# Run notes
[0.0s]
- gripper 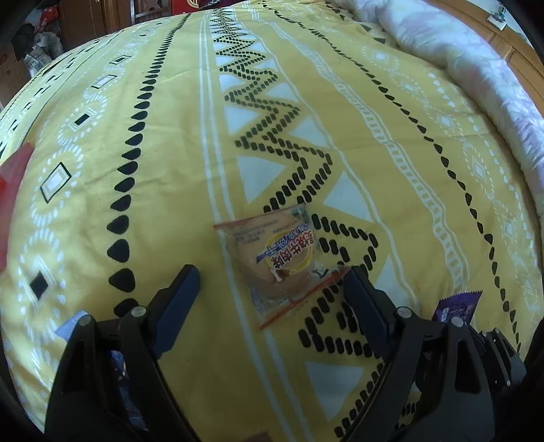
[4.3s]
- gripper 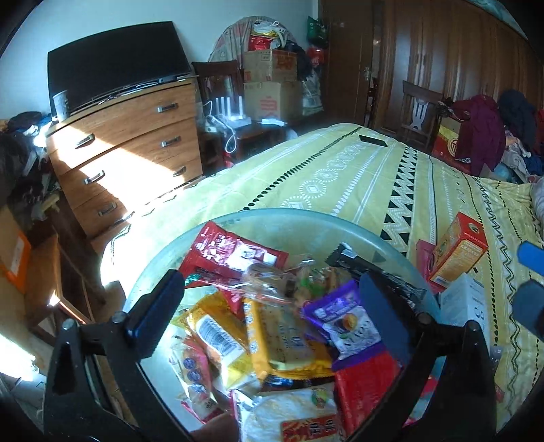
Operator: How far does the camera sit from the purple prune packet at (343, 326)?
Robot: Depth: 6.0 inches.
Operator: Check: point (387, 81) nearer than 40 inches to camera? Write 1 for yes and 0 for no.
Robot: 0
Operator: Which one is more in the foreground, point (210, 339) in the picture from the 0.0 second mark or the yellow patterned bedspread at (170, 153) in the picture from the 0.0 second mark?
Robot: Point (210, 339) in the picture from the 0.0 second mark is closer to the camera.
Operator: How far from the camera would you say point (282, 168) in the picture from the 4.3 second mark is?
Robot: Approximately 24.7 inches.
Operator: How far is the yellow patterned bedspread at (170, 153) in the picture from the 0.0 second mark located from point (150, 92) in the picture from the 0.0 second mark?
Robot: Looks like 4.6 inches.
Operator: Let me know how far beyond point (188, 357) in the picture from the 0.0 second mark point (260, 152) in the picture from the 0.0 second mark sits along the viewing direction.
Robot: Around 2.8 inches deeper.
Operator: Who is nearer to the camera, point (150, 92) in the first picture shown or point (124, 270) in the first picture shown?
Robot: Point (124, 270) in the first picture shown sits closer.
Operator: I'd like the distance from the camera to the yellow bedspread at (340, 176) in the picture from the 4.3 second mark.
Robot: Somewhere near 24.4 inches.
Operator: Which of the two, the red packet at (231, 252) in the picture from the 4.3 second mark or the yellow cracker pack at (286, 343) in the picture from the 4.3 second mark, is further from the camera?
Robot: The farther one is the red packet.
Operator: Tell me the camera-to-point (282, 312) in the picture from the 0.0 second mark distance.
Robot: Around 4.0 inches.
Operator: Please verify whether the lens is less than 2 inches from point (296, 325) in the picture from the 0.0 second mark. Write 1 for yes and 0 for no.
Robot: 0
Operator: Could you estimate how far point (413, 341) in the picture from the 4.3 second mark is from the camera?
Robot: That's 2.0 inches.
